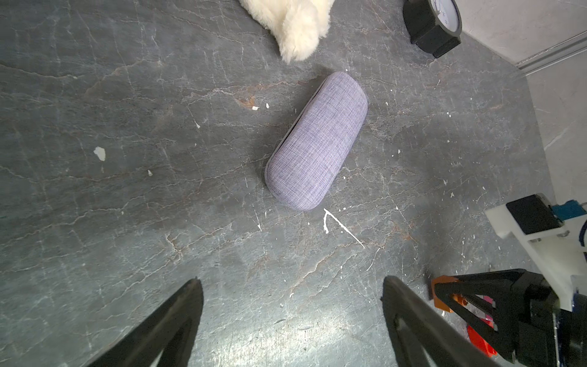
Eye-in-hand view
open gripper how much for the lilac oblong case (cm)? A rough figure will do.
around 6cm

